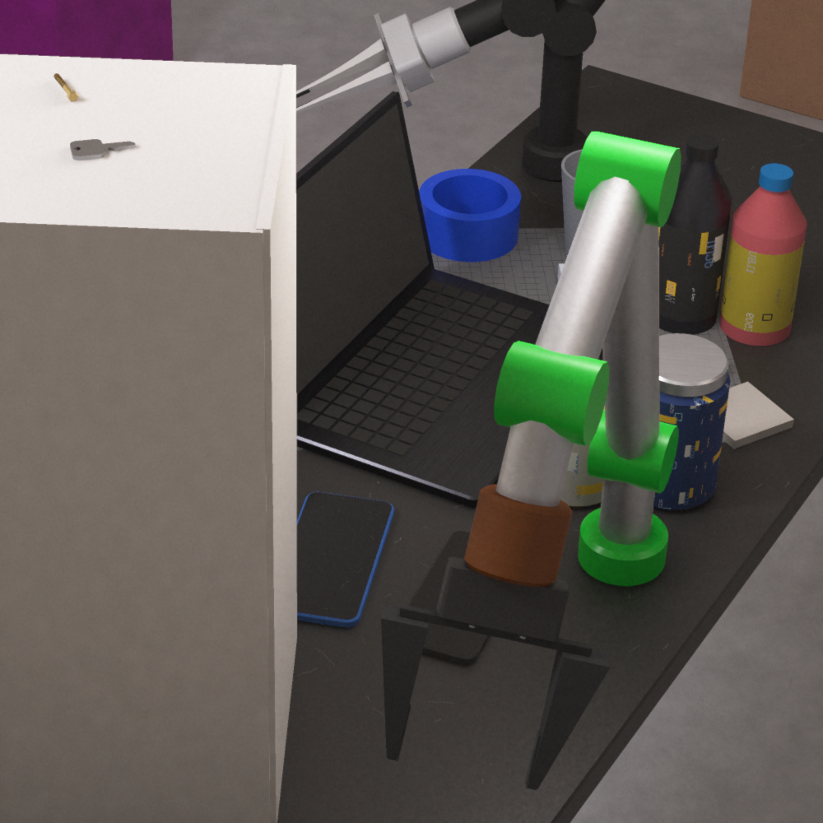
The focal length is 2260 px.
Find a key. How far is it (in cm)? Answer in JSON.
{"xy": [95, 148], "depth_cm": 140.0}
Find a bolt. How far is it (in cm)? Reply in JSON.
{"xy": [66, 88], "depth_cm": 145.8}
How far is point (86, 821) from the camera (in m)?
1.63
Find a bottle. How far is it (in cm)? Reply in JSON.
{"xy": [695, 242], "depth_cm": 210.4}
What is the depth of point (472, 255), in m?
2.25
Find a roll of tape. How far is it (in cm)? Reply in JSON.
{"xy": [471, 214], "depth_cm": 224.1}
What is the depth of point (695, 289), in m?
2.13
